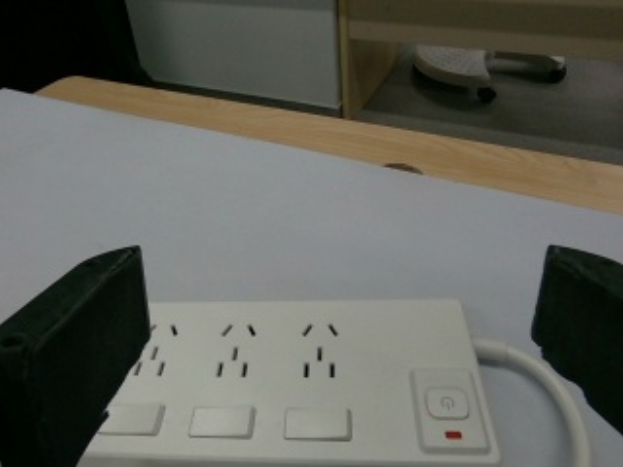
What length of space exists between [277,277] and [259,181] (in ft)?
0.365

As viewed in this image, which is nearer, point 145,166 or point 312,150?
point 145,166

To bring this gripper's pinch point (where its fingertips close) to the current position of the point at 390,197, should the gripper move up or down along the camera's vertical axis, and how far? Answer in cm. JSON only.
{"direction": "up", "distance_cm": 3.5}

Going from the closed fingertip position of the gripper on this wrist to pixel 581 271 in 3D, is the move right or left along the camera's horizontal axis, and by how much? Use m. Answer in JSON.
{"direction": "right", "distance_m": 0.044}

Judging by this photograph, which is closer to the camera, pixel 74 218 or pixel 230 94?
pixel 74 218

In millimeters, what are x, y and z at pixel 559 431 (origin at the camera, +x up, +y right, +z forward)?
(-94, 118, 203)

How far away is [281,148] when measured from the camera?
401mm

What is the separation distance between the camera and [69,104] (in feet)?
1.702

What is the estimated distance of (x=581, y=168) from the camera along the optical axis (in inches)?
14.85

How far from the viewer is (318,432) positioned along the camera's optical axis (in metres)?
0.186

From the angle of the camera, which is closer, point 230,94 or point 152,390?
point 152,390

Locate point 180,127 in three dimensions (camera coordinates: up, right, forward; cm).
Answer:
(11.4, -14.1, 44.9)

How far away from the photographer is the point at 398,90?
1.798 m

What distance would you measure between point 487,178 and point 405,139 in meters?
0.095

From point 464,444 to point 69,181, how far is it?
387 mm

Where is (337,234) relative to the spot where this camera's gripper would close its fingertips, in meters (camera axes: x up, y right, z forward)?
(0.006, 0.013, 0.200)

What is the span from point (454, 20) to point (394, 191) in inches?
45.50

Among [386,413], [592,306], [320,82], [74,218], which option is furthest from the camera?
[320,82]

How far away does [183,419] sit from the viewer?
0.195 meters

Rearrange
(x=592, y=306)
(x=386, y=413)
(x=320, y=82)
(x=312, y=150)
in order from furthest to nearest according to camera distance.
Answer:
(x=320, y=82), (x=312, y=150), (x=386, y=413), (x=592, y=306)

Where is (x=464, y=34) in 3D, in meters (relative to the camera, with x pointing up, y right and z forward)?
(0.601, 0.459, 1.275)

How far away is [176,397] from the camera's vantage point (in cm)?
20.3

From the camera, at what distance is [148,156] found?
41.2 cm

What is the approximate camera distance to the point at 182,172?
1.272ft

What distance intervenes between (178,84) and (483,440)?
1.836 m

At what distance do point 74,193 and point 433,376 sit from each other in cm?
34.0

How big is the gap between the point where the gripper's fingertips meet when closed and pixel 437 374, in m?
0.119
